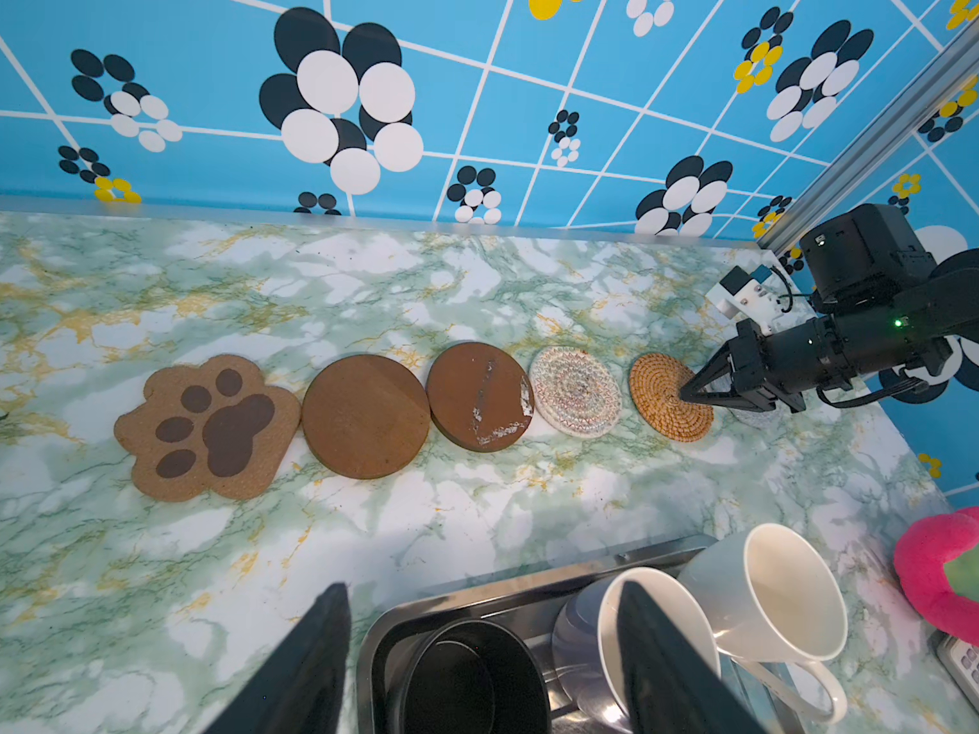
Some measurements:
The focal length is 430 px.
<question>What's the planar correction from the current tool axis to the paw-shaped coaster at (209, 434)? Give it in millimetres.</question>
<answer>You'd move 211 mm to the left and 114 mm down.</answer>
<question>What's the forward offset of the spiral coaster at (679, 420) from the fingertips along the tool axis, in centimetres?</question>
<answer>Roughly 33.7 cm.</answer>
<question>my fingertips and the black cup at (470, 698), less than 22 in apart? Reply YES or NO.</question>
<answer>YES</answer>
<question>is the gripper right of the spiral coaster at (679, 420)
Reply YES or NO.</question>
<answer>NO</answer>
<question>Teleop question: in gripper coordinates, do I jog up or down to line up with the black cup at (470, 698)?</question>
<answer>In the gripper's own frame, the vertical direction toward the black cup at (470, 698) is down.</answer>
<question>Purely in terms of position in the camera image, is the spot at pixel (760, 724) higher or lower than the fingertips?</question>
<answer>In the camera image, the spot at pixel (760, 724) appears lower than the fingertips.</answer>
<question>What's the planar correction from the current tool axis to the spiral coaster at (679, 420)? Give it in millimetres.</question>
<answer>Aligning the claw with the spiral coaster at (679, 420) in gripper coordinates takes 226 mm to the right and 188 mm down.</answer>
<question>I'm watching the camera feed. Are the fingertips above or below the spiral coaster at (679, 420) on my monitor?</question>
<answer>In the frame, the fingertips are below the spiral coaster at (679, 420).</answer>
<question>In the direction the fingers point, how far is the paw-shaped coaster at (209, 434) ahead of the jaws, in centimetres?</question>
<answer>Around 21.8 cm to go.</answer>
